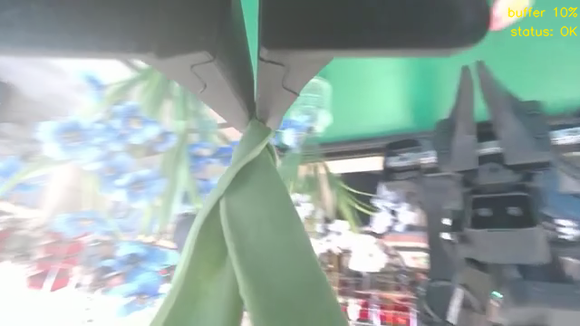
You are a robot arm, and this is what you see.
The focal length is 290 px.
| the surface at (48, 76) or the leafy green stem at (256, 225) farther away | The surface at (48, 76) |
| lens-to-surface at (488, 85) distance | 191 millimetres |
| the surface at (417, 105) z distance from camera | 590 millimetres |
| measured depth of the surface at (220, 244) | 90 millimetres |
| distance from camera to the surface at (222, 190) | 90 millimetres |
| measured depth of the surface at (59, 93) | 2222 millimetres |
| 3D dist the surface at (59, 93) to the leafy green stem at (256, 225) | 2840 millimetres |
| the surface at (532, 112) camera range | 198 millimetres |
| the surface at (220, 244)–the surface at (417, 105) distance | 588 millimetres |
